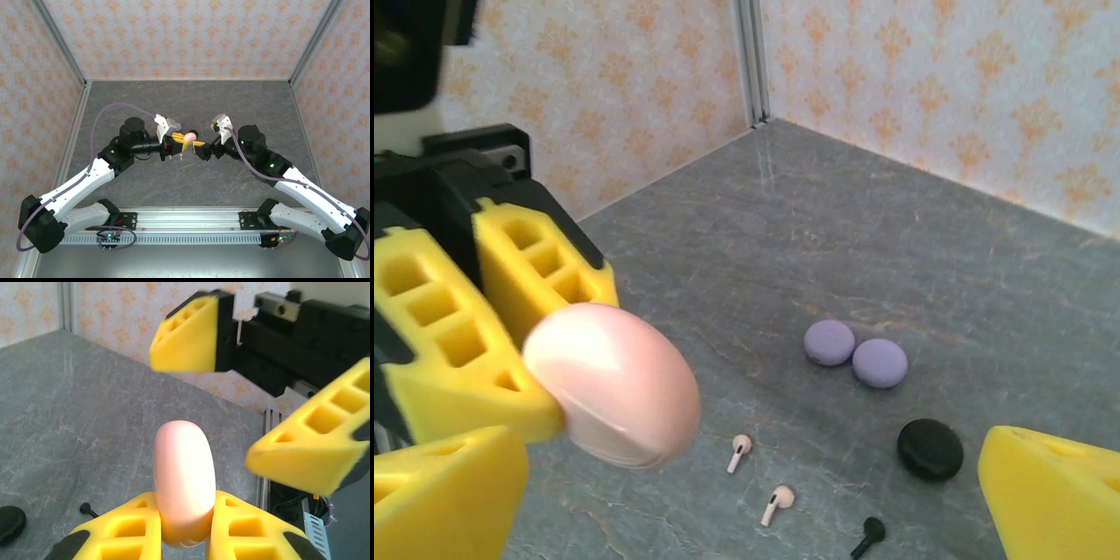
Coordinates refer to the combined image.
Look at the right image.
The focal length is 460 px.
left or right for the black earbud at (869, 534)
My answer: right.
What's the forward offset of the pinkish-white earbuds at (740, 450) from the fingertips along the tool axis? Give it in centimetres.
Around 21.4 cm to go.
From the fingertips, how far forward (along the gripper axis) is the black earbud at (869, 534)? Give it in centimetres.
Estimated 14.2 cm.
